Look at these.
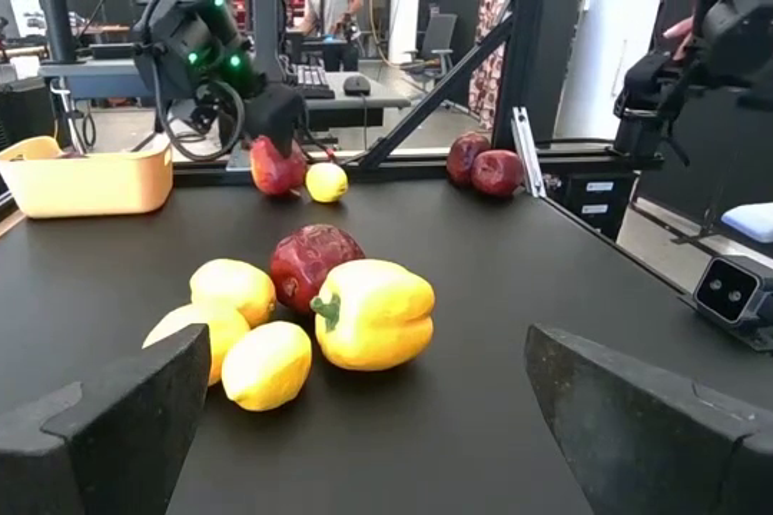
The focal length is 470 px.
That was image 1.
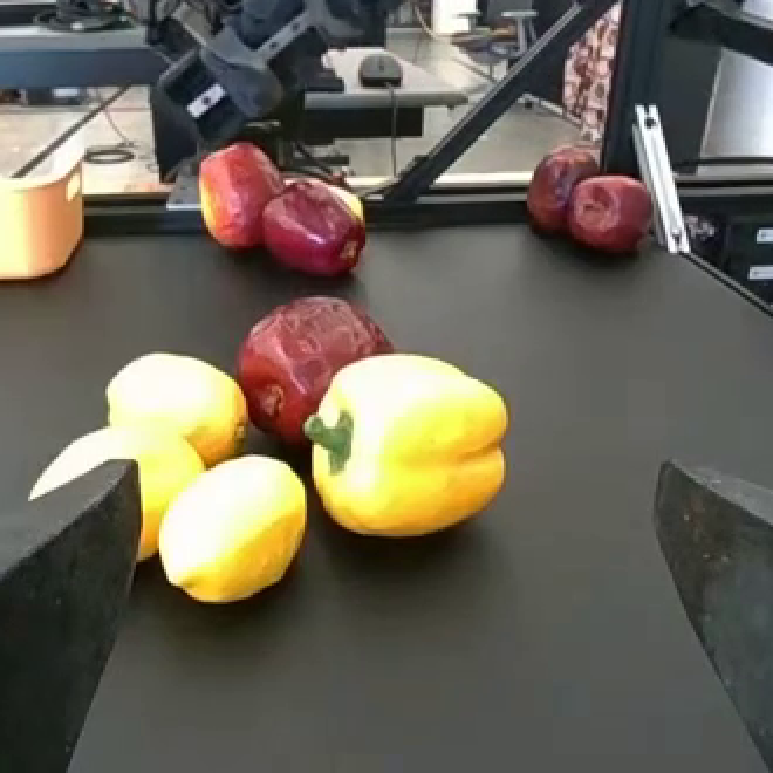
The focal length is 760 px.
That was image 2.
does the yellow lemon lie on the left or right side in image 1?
left
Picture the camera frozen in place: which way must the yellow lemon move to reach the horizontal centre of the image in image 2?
right
